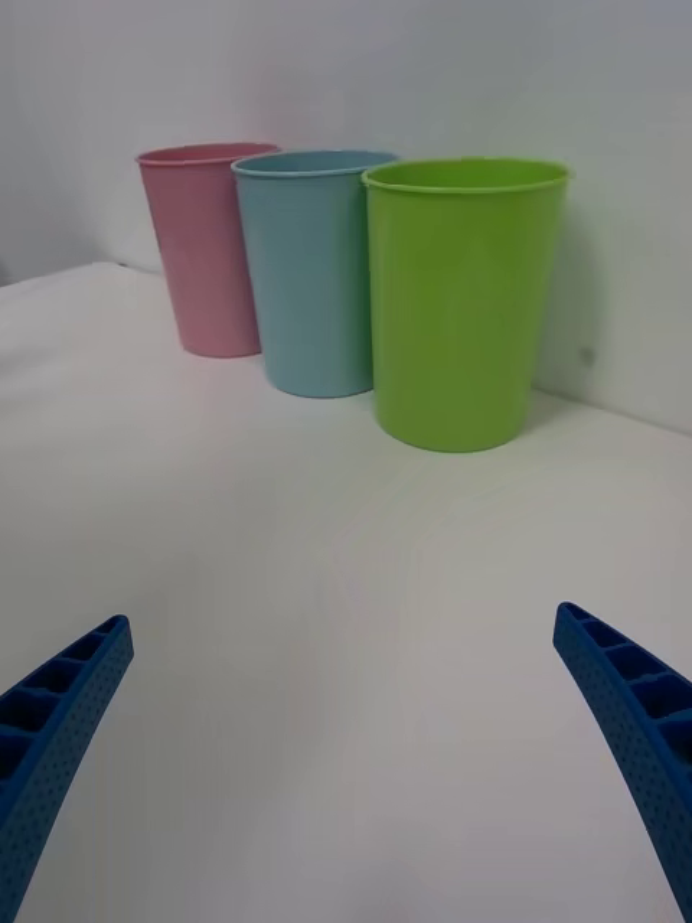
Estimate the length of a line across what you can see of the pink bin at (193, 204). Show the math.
Actual size ≈ 26.4 cm
Edge pixels: (207, 144), (207, 355)
Apparent size = 355 − 144 = 211 px
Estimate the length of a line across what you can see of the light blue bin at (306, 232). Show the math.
Actual size ≈ 26.4 cm
Edge pixels: (312, 152), (312, 395)
Apparent size = 395 − 152 = 243 px
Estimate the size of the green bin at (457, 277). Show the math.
Actual size ≈ 26.8 cm
Edge pixels: (466, 159), (466, 450)
Apparent size = 450 − 159 = 291 px
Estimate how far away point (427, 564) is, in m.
0.40
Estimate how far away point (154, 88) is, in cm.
78.3
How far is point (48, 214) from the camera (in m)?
1.17
